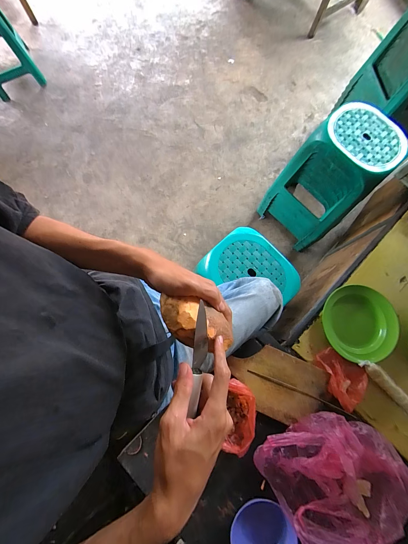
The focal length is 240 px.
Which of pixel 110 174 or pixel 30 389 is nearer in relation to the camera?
pixel 30 389

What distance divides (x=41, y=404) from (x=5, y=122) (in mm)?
2312

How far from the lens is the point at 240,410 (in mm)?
610

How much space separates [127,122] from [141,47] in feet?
2.36

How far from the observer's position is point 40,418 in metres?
0.24

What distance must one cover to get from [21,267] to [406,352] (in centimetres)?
93.9

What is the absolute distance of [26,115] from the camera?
5.695 ft

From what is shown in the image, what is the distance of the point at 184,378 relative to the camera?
286 millimetres

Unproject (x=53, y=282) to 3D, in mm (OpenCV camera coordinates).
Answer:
(-191, 13, 307)

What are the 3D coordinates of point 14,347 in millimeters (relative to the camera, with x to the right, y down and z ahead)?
(-182, 73, 233)

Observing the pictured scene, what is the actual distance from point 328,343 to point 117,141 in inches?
69.88

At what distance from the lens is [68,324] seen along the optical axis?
0.31 metres

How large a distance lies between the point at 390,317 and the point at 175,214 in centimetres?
124.9

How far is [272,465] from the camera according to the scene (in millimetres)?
579

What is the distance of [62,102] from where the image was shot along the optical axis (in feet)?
5.77

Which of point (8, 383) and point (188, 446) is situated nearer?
point (8, 383)

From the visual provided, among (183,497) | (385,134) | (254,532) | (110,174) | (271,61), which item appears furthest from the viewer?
(271,61)

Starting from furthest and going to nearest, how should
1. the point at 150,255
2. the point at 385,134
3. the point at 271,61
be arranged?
the point at 271,61, the point at 385,134, the point at 150,255

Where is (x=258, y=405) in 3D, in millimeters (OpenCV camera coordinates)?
(143, 350, 636)

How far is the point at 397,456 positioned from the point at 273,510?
12.68 inches

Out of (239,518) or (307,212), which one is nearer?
(239,518)

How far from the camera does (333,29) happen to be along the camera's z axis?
6.457 ft

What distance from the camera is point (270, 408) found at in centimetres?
63.5
